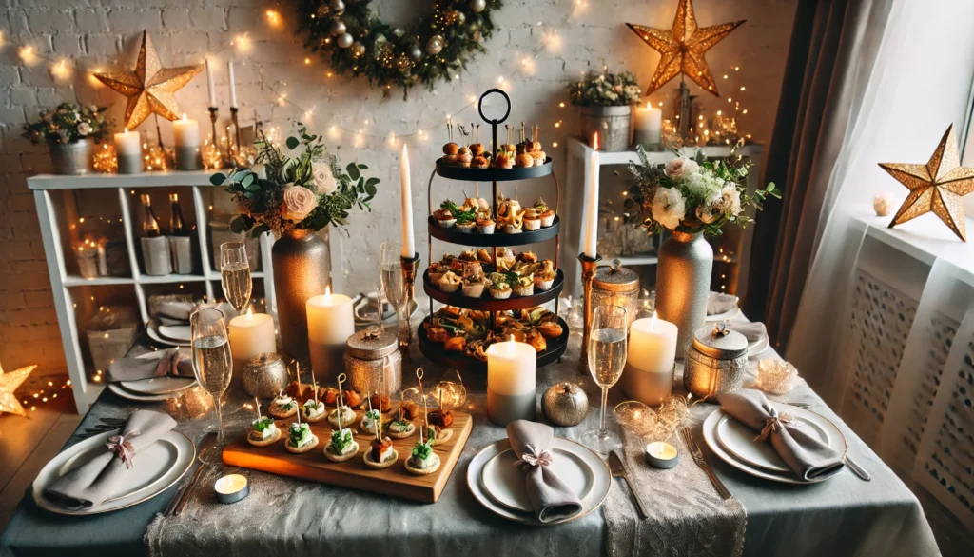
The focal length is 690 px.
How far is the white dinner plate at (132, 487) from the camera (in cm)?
124.9
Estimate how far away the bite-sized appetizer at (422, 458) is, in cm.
121.8
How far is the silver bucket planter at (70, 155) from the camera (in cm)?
256.8
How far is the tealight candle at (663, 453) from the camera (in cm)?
127.9
